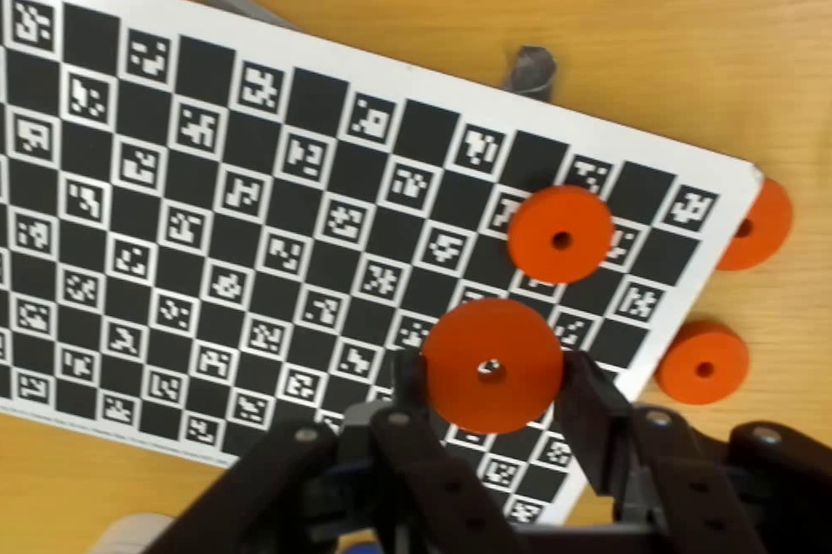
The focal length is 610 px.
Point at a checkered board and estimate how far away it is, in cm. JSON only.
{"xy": [231, 191], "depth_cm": 23.5}
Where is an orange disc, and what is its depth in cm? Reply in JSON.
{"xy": [491, 349], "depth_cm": 16.0}
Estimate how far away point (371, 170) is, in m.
0.227
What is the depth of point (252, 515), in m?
0.095
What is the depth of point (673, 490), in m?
0.096
